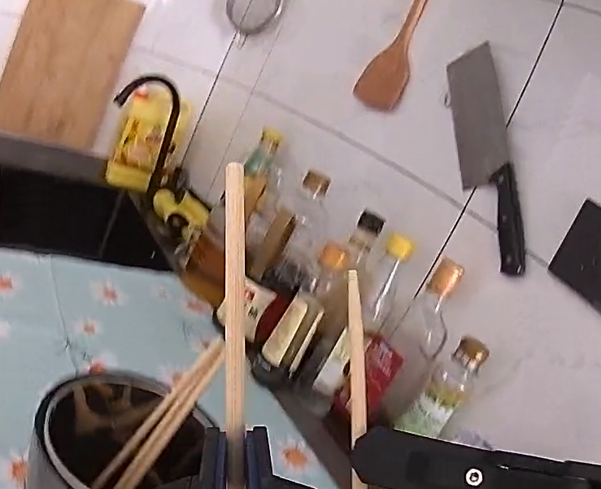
Relative to the camera, the spot at pixel column 84, row 239 sits at a depth of 1097 millimetres.
As far as I can tell, the spot at pixel column 210, row 187 is 1100 millimetres from the camera.
Of the spot at pixel column 150, row 259 and the spot at pixel column 159, row 318, the one nearer the lens is the spot at pixel column 159, row 318.
Between the spot at pixel column 70, row 440 and the spot at pixel column 387, row 256, the greater distance from the camera belongs to the spot at pixel column 387, row 256.
The distance between the lens and the spot at pixel column 41, row 34 is 904 millimetres.
distance from the spot at pixel column 210, row 187 to the spot at pixel column 159, row 318 is roughly 494 millimetres
distance from the spot at pixel column 41, row 34 to the spot at pixel column 387, row 256 is roughly 852 millimetres
